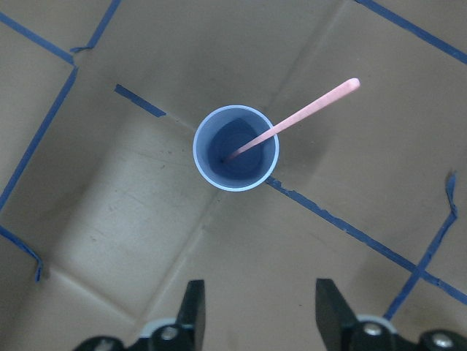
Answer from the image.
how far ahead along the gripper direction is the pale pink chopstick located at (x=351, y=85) 57 millimetres
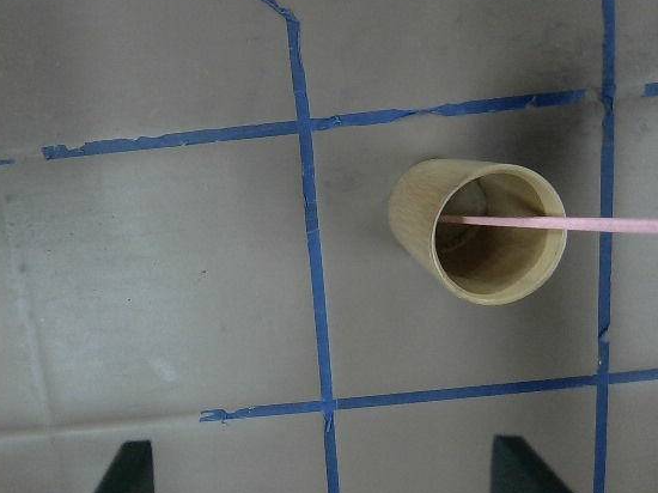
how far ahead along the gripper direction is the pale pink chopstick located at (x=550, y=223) 167 millimetres
